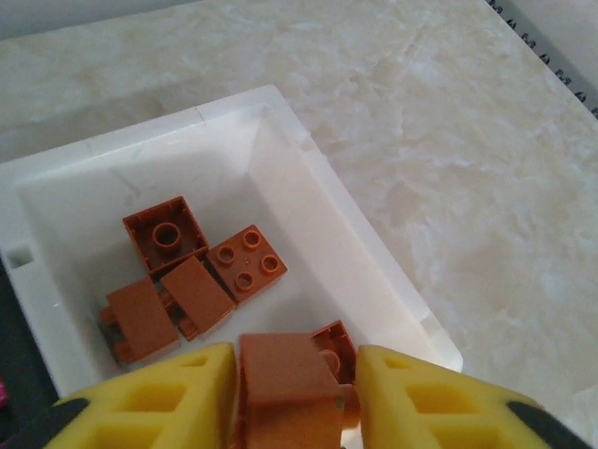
What's farther from the viewpoint: the spot at pixel [123, 412] or the shallow white plastic tray at [349, 251]?
The shallow white plastic tray at [349, 251].
i need the depth for the spot at pixel [475, 278]
Report lengths in inches. Round it.
Around 10 in.
Estimate depth: the spot at pixel [12, 45]. Report lengths in inches. Round it.
Around 9 in.
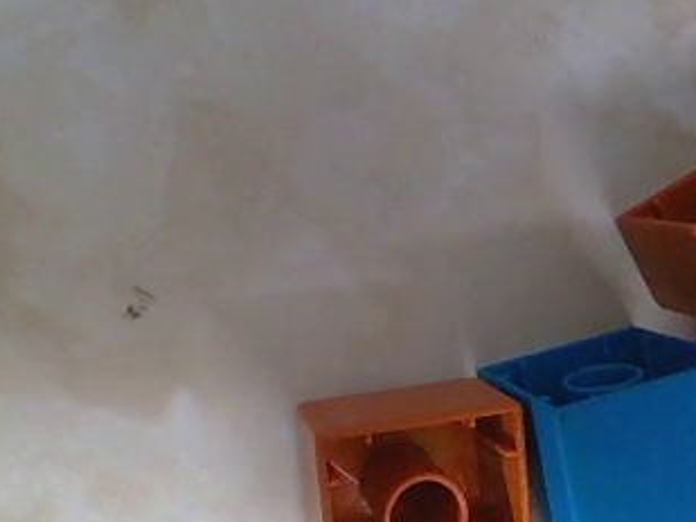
i need the depth for the upturned orange brick at [417, 507]
Report lengths in inches. Round it.
Around 6 in.
Estimate depth: the blue brick at [638, 487]. Report lengths in inches. Round it.
Around 5 in.
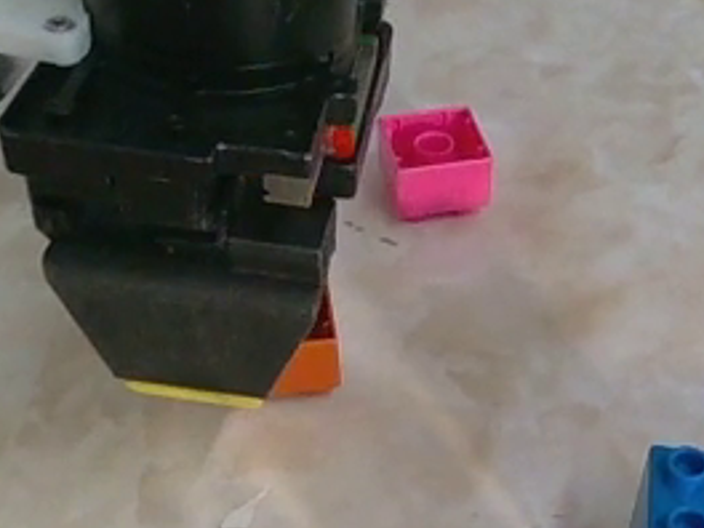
i need the depth for the spot at pixel [228, 142]
Report lengths in inches. Round it.
Around 8 in.
Estimate depth: the spot at pixel [462, 457]. Report lengths in inches. Round it.
Around 11 in.
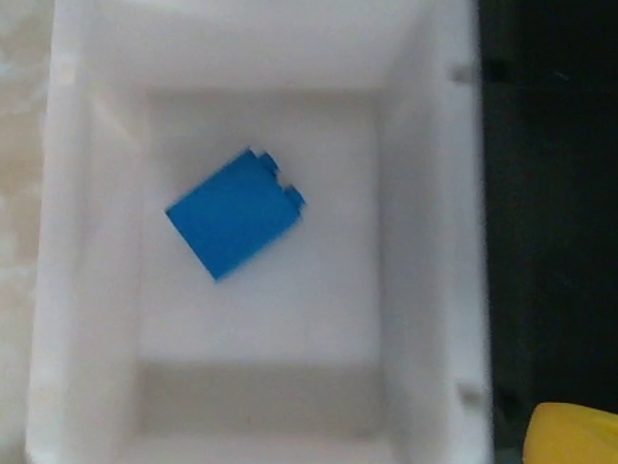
i need the depth for the spot at pixel [39, 282]
Report lengths in inches. Round it.
Around 6 in.
Estimate depth: the spot at pixel [564, 204]. Report lengths in inches. Round it.
Around 9 in.
